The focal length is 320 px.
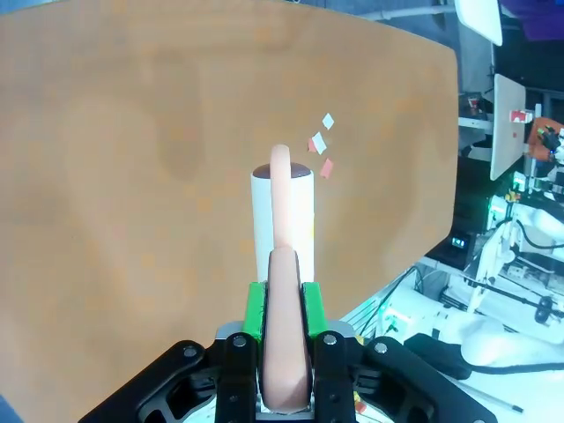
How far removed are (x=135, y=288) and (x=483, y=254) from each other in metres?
1.938

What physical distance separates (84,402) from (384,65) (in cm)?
75.5

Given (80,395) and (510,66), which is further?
(510,66)

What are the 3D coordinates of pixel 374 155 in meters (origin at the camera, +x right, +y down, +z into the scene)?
(0.177, -0.116, 0.586)

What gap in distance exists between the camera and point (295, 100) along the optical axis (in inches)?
17.21

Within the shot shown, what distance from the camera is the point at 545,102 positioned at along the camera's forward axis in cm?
300.1

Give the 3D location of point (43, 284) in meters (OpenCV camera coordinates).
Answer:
(-0.261, 0.074, 0.277)

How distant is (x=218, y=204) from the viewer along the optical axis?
403mm

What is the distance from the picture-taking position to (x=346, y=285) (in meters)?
0.631

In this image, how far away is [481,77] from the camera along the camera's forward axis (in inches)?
119.47

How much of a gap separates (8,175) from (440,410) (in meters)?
0.370

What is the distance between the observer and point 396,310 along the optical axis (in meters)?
0.931

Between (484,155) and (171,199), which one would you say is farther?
(484,155)

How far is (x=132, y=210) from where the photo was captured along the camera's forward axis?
1.091ft

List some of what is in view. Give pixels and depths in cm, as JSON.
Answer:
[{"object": "scraps", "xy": [318, 145], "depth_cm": 48.6}, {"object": "table", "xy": [132, 175], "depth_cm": 32.4}, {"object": "roller", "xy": [283, 207], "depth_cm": 16.6}]

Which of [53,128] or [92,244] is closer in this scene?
[53,128]

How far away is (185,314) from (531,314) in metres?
3.968

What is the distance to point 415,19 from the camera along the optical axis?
1955mm
